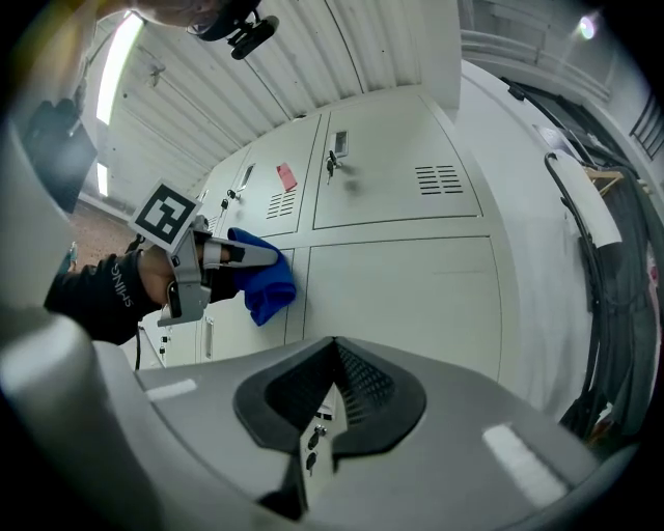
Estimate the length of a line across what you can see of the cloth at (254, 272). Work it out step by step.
Real size ≈ 8.8 cm
Opposite edges: (234, 283), (285, 257)
Apparent size = √((285 − 234)² + (283 − 257)²) = 57 px
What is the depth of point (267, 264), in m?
0.22
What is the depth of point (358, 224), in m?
0.23
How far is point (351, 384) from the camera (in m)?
0.08
